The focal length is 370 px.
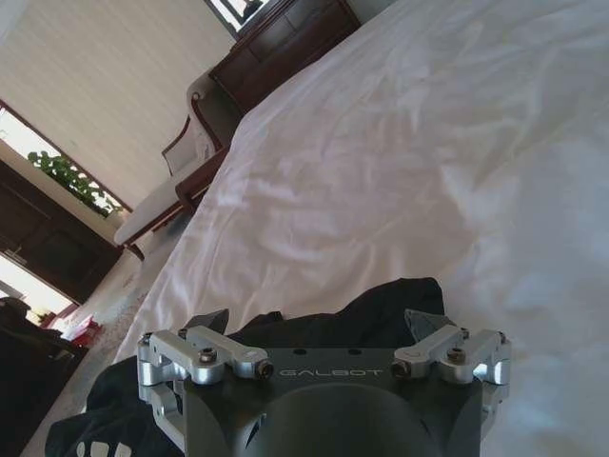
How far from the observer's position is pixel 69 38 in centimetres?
337.4

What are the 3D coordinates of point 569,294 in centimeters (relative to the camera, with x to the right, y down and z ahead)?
(17.2, 4.1, 23.6)

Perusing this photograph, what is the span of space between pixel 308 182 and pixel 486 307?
0.417 meters

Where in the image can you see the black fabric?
(334,320)

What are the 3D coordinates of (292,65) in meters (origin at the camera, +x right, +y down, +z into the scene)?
(-0.060, -1.284, 2.877)

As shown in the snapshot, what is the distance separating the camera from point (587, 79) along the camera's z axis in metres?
0.366

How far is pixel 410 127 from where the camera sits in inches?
20.98

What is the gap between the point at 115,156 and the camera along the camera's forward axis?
406.1 cm

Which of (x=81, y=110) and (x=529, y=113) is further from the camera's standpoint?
(x=81, y=110)

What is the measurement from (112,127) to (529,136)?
4.240 meters

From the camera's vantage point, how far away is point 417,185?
44.1cm

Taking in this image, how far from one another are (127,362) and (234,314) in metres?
0.162

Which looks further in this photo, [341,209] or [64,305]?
[64,305]

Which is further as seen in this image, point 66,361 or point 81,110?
point 81,110

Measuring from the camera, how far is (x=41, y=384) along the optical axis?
9.676ft

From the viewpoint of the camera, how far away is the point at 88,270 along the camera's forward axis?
466.9 cm

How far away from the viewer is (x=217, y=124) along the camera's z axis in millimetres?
3093

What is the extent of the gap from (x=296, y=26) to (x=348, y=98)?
227.0 centimetres
